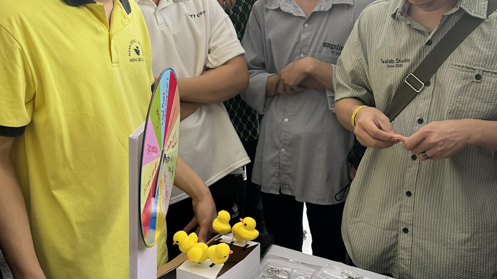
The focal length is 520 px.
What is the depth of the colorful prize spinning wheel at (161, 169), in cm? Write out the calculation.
Opposite edges: (166, 69), (151, 246)
True span ≈ 34.0 cm
Span in pixels = √((166 - 151)² + (246 - 69)²) = 178 px
Depth = focal length · true span / span in pixels = 520 · 34.0 / 178 = 99.3 cm
